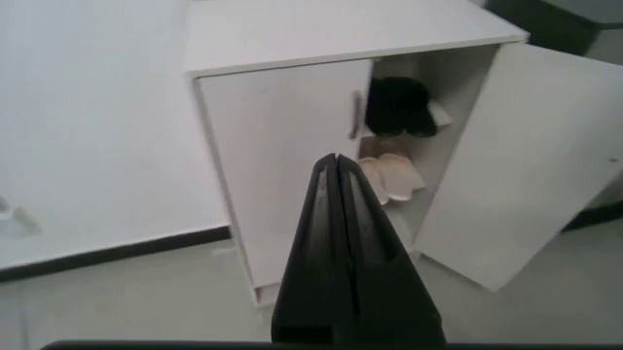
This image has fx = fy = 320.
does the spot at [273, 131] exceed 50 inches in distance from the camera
No.
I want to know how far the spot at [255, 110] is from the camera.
19.0 inches.
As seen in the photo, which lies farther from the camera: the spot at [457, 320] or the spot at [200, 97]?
The spot at [457, 320].
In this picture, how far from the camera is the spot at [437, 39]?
19.4 inches.
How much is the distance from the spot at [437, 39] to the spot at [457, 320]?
35.5 inches.
